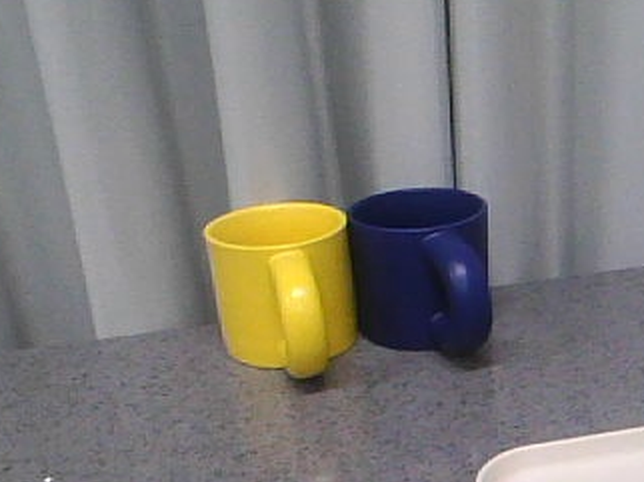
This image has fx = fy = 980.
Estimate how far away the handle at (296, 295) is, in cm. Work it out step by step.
Physical span ≈ 7.4 cm
Endpoints: (289, 250), (311, 376)
Span in pixels = √((311 - 289)² + (376 - 250)²) = 128 px
Depth = focal length × physical span / span in pixels = 980 × 7.4 / 128 = 56.7 cm
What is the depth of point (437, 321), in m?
0.600
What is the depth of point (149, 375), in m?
0.616
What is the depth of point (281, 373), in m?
0.605
